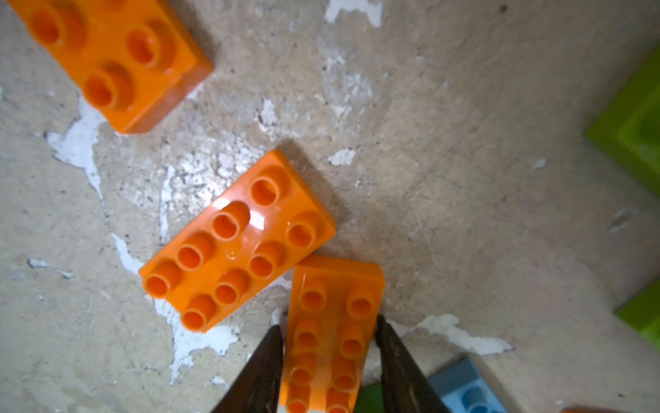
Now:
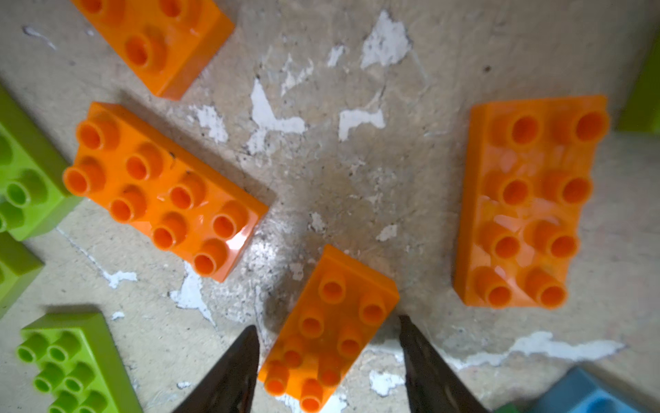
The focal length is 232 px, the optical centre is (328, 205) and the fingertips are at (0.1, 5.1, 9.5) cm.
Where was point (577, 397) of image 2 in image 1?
[458, 383]
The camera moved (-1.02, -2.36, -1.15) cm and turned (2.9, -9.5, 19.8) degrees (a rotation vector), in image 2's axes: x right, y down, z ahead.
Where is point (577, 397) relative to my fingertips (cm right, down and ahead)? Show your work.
Match in image 1: (458, 383)
Lens distortion: small
Without the rotation = (458, 383) rotated by (-2.9, 9.5, -19.8) degrees = (589, 357)
Parallax in y = 357 - 397 = -40 px
Pixels from centre = 357 - 205 = 152 px
Depth = (focal length * move down - pixels from centre * move ahead) / parallax = (232 * (-2.36) - 152 * (-1.15)) / (-40) = (-547.52 - (-174.8)) / (-40) = -372.72 / (-40) = 9.3 cm
Right of the camera ≈ 10.0 cm
Down from the camera ≈ 7.2 cm
Offset = (right, down, depth) - fingertips = (10.0, 7.2, 9.3) - (0.1, 5.1, 9.5) = (9.9, 2.1, -0.2) cm
Is that point where the fingertips would close? no
